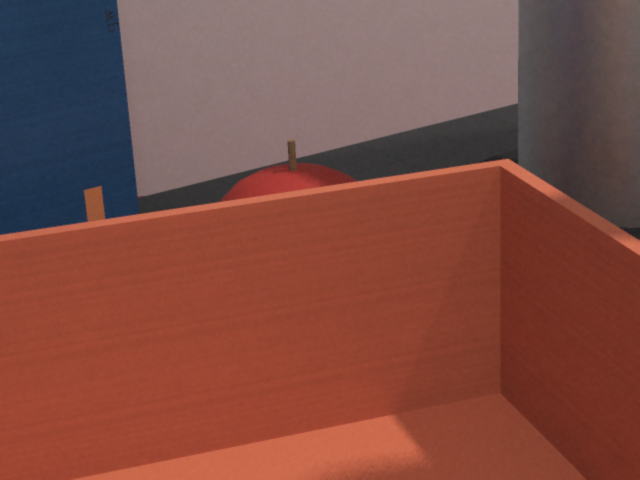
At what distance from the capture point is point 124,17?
3.132 meters

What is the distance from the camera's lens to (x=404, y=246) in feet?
1.201

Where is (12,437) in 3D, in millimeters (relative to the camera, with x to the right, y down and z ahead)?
(-82, 53, 349)

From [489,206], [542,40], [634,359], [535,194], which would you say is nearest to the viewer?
[634,359]

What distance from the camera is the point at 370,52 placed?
3158 millimetres

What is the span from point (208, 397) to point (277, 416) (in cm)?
2.2

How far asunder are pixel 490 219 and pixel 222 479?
105 millimetres

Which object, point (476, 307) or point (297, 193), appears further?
point (476, 307)

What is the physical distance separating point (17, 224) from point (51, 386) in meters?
0.046

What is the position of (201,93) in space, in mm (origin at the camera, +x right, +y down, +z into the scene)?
(-291, -360, 3198)

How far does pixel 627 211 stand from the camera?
0.426 m

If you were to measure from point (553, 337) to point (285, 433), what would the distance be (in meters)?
0.082

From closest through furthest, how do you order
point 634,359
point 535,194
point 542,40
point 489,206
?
point 634,359, point 535,194, point 489,206, point 542,40

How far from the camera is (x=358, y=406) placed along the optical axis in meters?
0.379

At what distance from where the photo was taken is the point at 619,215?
1.402 feet

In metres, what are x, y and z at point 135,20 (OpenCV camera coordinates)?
(-0.445, -0.529, 3.134)

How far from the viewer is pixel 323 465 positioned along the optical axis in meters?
0.359

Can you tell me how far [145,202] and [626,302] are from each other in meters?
0.316

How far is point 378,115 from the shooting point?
3.214 m

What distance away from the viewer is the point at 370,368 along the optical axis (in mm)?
376

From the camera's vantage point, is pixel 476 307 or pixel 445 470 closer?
pixel 445 470

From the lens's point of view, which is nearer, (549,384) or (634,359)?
(634,359)

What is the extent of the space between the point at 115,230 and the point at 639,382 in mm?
137
